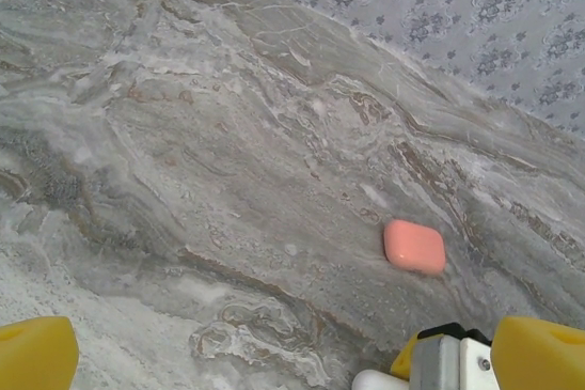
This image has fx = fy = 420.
* **the coral case at pixel (415, 246) grip opening:** 2.3 inches.
* **the coral case at pixel (415, 246) distance from viewpoint:** 14.5 inches.
